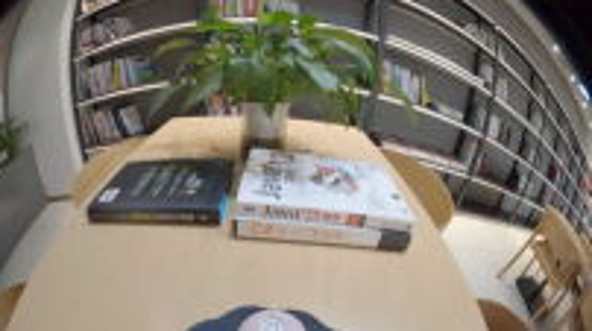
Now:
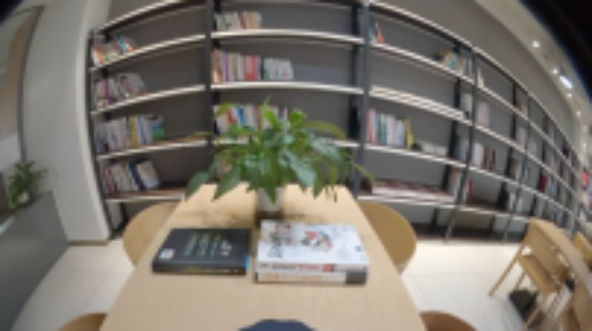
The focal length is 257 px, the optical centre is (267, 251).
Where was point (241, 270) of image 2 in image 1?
[212, 218]
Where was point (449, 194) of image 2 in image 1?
[462, 162]
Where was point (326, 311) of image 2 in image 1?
[351, 295]
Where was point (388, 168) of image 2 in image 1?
[399, 124]
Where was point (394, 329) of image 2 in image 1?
[450, 329]
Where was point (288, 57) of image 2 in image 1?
out of view
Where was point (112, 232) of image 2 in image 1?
hidden
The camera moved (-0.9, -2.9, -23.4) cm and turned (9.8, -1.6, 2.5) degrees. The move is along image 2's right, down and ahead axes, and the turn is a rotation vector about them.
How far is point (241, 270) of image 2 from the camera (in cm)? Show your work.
In image 1: (212, 218)
Lens distortion: small
With the camera's turn undone = (212, 218) rotated by (-9.8, 1.6, -2.5) degrees = (219, 264)
Disparity in x = 219 - 241 = -22 px
Pixels from centre = 219 - 267 = -48 px
Depth = (focal length * move right - pixels from centre * move ahead) / disparity = (257 * (-0.9) - (-48) * (-23.4)) / (-22) = (-231.3 - 1123.2) / (-22) = -1354.5 / (-22) = 61.6 cm
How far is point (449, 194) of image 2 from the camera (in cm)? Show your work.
In image 1: (462, 162)
Lens distortion: too large to triangulate
Depth ≈ 200.2 cm
